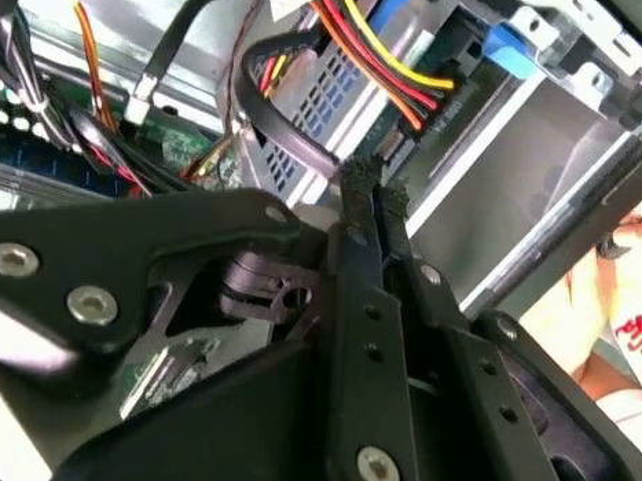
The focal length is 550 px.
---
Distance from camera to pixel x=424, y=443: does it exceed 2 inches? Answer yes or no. yes
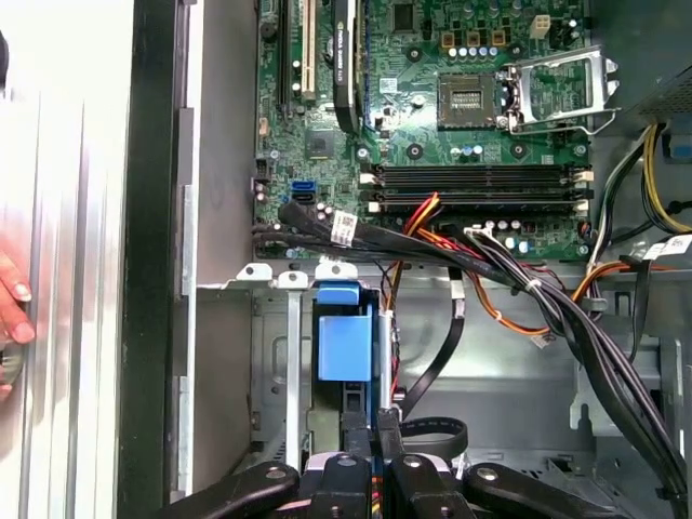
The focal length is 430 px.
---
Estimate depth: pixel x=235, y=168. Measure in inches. 11.3 inches
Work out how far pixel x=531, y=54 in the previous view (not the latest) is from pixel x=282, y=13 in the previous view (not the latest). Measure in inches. 3.0 inches
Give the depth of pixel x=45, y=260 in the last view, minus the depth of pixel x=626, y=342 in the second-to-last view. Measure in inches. -10.2 inches
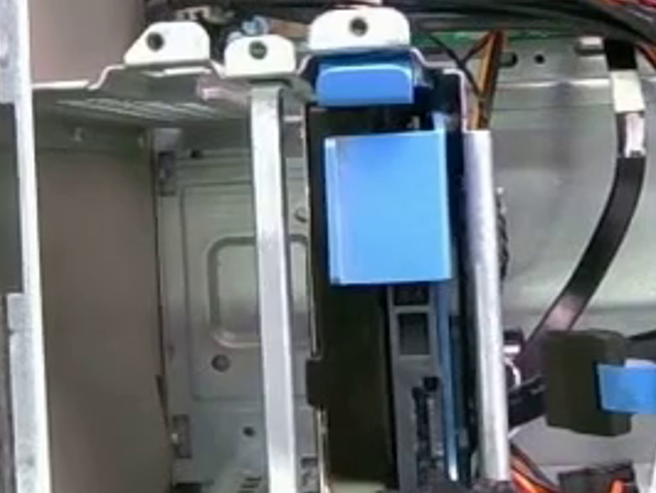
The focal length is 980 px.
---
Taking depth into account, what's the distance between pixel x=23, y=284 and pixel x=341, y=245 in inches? 2.1 inches
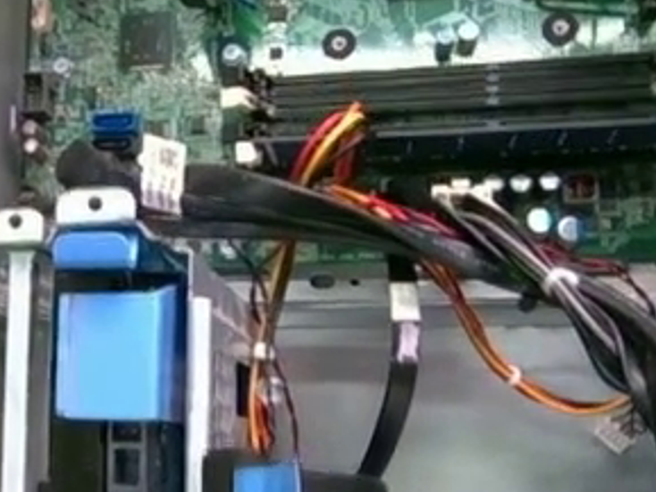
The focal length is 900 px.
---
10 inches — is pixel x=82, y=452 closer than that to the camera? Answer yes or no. yes
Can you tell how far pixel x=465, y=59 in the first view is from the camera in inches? 6.5 inches
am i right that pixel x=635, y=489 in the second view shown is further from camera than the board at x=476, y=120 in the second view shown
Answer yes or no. no
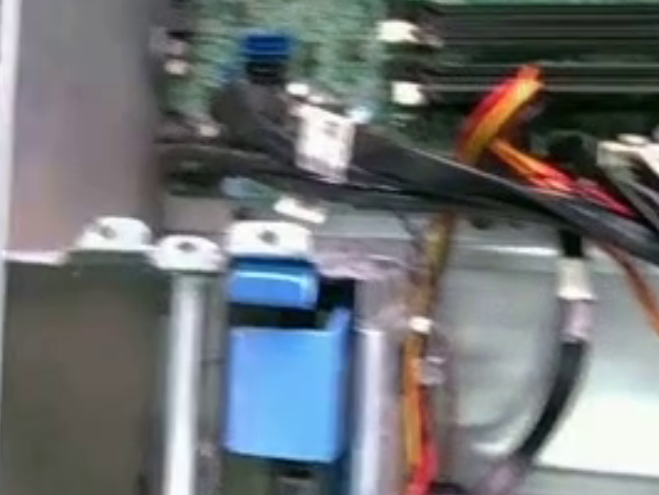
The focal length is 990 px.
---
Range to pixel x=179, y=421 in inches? 8.2 inches
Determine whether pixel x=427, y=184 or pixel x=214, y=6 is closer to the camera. pixel x=427, y=184
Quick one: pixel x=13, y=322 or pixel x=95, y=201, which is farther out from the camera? pixel x=95, y=201
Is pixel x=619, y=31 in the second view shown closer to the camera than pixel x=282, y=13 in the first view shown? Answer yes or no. no
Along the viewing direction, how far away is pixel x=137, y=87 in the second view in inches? 6.7 inches
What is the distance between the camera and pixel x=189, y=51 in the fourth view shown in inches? 13.6 inches
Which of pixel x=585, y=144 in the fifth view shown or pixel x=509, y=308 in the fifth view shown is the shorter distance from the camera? pixel x=585, y=144 in the fifth view shown
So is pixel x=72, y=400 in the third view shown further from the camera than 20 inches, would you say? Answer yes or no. no
